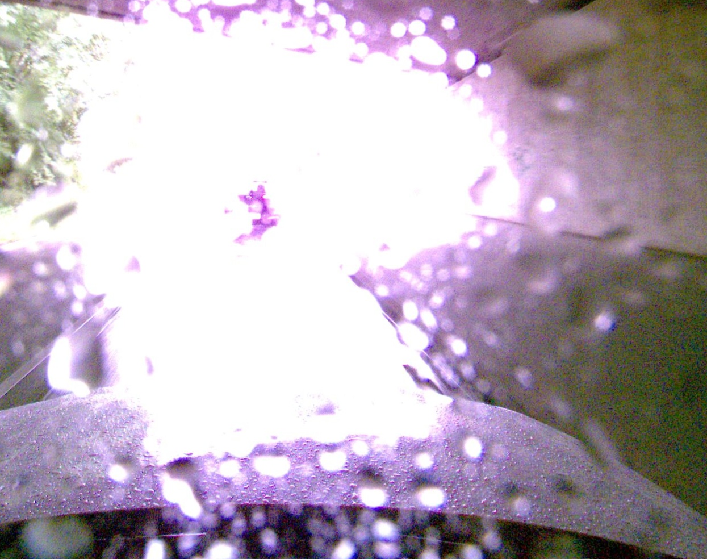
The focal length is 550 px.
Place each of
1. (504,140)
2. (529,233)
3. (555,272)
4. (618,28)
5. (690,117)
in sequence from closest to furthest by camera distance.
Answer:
(555,272) → (690,117) → (618,28) → (529,233) → (504,140)

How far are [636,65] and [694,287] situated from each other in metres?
4.49

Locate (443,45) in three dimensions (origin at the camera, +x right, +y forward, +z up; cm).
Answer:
(223, 1400, 590)

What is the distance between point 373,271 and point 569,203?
226 inches

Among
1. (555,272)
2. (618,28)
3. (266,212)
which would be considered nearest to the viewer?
(555,272)

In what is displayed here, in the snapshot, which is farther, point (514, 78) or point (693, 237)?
point (514, 78)

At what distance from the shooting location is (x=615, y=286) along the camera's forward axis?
6.98 metres

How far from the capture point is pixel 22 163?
688 inches

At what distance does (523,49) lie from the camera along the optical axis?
42.0 feet

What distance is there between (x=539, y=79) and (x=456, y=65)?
4.35 meters

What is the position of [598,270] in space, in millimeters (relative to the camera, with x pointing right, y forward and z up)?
(2978, 7897, 208)

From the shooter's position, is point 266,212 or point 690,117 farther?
point 266,212

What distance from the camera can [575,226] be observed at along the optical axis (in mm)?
11901

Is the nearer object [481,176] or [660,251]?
[660,251]

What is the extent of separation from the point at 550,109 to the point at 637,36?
109 inches

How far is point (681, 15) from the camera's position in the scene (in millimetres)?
8559

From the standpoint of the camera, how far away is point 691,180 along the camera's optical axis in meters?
8.99

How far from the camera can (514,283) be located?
23.6 ft

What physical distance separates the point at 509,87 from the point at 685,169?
5.53 m

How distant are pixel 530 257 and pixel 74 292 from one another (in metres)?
6.58

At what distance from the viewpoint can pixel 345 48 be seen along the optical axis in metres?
13.8

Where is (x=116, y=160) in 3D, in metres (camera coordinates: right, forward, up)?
(-9.14, 19.51, 4.40)

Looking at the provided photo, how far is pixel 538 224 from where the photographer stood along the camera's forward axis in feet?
43.2
